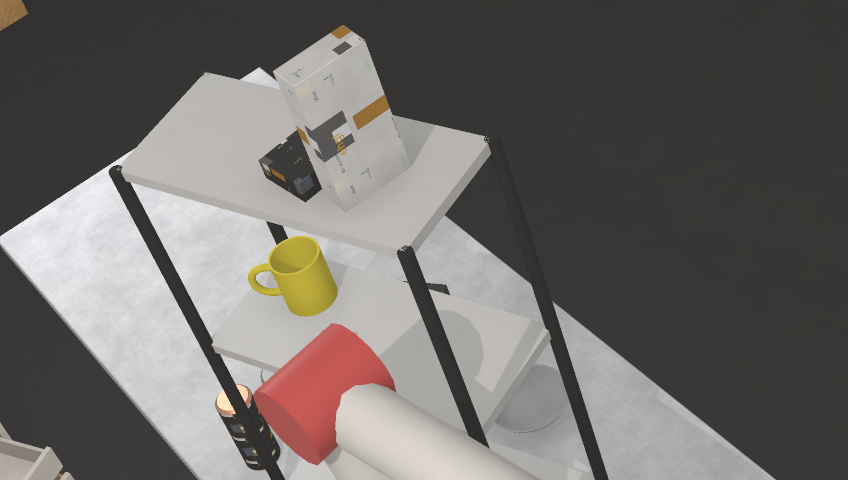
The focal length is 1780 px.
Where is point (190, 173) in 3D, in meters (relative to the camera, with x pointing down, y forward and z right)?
(-0.075, 2.001, -0.263)

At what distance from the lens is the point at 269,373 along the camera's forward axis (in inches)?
97.57

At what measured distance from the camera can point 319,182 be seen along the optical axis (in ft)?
6.279

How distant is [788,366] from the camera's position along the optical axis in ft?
11.766

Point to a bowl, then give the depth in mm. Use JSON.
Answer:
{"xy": [535, 401], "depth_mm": 2455}

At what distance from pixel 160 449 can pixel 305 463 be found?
147.9cm

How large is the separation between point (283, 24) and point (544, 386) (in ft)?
8.554

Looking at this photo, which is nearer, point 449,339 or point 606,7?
point 449,339

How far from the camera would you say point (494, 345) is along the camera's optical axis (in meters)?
2.113

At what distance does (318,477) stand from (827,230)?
1.739 m

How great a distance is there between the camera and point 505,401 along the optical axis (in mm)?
2061

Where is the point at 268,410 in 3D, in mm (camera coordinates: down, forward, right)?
(183, 1905, -167)

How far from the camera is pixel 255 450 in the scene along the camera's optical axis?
2.390 m

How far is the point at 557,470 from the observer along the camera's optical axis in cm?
234.6

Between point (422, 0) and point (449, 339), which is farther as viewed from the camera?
point (422, 0)

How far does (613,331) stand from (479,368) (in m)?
1.717

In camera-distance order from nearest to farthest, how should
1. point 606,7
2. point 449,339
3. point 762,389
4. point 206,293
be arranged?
1. point 449,339
2. point 206,293
3. point 762,389
4. point 606,7

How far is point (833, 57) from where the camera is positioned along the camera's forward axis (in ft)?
13.779
